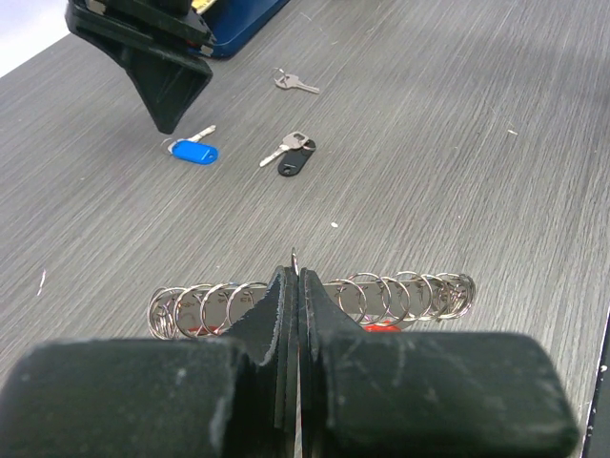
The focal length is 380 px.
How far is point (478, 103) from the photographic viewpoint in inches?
14.05

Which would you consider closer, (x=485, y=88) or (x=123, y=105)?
(x=485, y=88)

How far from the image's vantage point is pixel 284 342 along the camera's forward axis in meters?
0.080

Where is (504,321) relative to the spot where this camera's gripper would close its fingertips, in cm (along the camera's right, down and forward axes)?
(13.1, 4.0, 9.0)

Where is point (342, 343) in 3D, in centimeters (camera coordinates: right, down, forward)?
(0.3, 1.0, 3.4)

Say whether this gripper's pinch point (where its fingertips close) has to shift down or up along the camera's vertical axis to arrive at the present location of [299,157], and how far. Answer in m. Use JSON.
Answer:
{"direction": "up", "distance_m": 0.084}

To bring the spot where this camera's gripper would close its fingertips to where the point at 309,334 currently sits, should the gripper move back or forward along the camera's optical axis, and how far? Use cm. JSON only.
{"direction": "back", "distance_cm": 6.7}

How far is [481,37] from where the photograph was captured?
0.416 m

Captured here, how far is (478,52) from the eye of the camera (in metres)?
0.401

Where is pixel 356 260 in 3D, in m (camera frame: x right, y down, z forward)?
(0.038, 0.022, 0.276)

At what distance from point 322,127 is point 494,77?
0.184 meters

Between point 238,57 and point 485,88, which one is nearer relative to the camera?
point 485,88

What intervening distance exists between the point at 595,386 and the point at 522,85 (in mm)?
282

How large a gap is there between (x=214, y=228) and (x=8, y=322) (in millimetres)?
169

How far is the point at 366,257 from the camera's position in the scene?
10.92 inches

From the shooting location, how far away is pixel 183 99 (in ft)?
1.034

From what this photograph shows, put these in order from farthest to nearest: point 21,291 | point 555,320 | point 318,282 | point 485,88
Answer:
point 485,88, point 21,291, point 555,320, point 318,282

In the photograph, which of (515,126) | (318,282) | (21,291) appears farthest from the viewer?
(515,126)

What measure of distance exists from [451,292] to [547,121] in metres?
0.261

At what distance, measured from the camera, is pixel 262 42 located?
46.2cm

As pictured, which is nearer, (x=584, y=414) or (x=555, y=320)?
(x=584, y=414)

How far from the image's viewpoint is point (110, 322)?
0.890 ft

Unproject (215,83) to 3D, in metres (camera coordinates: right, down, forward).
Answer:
(-0.103, -0.168, 0.425)

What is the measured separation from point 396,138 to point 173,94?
0.198 metres

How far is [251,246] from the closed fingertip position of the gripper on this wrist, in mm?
150

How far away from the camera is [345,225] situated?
0.295 meters
